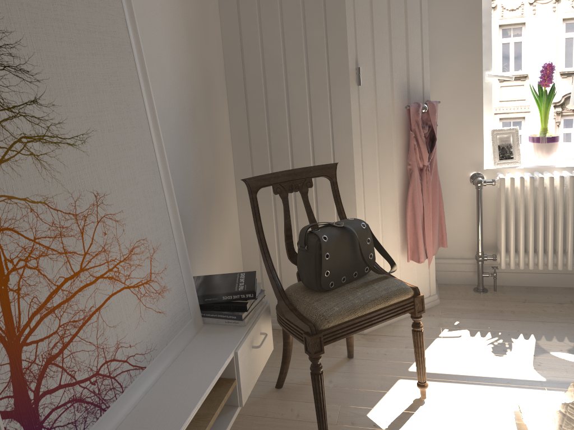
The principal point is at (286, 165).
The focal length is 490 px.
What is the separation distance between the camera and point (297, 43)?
7.59 ft

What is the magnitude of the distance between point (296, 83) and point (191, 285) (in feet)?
3.61

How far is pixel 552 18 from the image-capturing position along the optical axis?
9.28ft

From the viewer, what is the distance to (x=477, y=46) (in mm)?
2718

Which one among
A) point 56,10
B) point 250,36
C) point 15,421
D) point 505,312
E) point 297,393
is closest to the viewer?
point 15,421

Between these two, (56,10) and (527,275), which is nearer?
(56,10)

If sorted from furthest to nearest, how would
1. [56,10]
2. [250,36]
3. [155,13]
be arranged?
[250,36]
[155,13]
[56,10]

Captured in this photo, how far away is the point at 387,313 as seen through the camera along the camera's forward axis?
1809 mm

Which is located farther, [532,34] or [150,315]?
[532,34]

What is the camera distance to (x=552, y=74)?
273 centimetres

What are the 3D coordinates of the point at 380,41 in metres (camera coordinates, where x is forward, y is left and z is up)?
(2.35, -0.45, 0.59)

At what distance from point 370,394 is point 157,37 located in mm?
1615

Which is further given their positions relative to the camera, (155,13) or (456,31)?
(456,31)

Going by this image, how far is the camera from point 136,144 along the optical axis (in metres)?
1.50

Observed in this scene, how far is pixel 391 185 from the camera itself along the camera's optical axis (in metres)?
2.48

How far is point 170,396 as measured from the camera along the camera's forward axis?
1.33 m

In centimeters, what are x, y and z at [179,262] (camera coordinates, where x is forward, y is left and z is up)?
(164, 36, -32)

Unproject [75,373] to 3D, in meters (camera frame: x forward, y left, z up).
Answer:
(1.13, 0.48, -0.48)

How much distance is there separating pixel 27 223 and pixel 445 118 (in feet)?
7.64

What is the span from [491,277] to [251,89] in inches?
70.3

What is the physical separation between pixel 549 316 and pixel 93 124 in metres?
2.35

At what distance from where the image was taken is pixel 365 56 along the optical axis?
2.32 meters

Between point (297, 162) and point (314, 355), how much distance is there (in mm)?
1003
